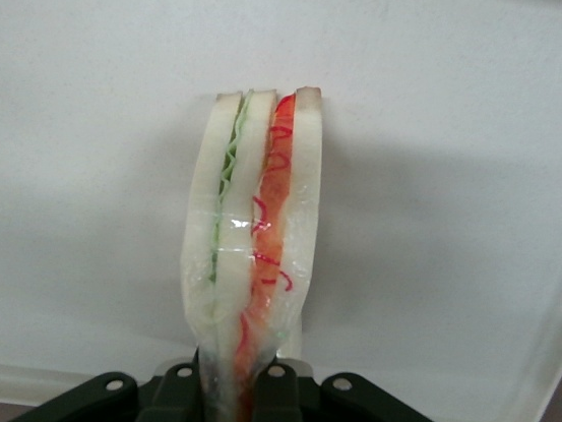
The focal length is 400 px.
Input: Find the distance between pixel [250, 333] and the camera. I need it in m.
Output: approx. 0.119 m
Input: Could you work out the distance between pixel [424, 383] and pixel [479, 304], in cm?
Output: approx. 6.3 cm
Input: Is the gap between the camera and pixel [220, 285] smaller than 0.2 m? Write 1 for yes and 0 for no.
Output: 1
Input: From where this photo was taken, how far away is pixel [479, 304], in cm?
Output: approx. 22.7 cm
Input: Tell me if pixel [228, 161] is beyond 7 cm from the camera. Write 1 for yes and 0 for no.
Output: 1
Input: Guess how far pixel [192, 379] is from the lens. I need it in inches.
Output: approx. 4.4 in
